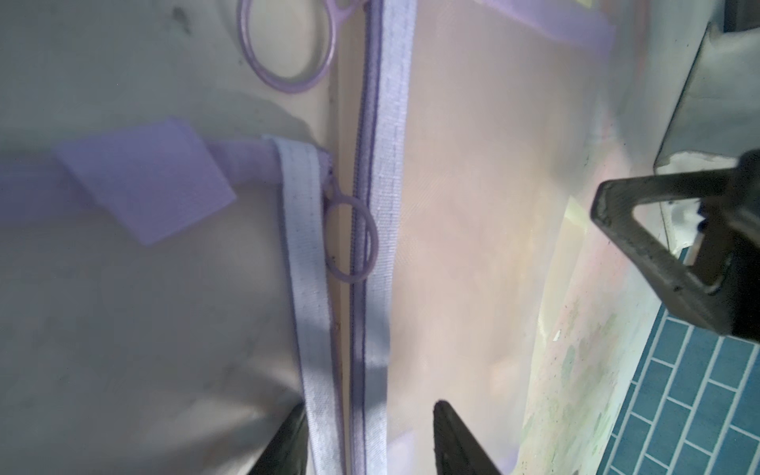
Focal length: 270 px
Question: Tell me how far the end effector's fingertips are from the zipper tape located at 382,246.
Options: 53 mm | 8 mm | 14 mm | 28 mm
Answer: 53 mm

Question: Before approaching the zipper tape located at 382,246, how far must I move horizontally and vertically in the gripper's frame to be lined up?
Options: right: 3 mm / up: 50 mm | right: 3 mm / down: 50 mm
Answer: right: 3 mm / up: 50 mm

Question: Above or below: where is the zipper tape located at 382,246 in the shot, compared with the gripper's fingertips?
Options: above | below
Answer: above

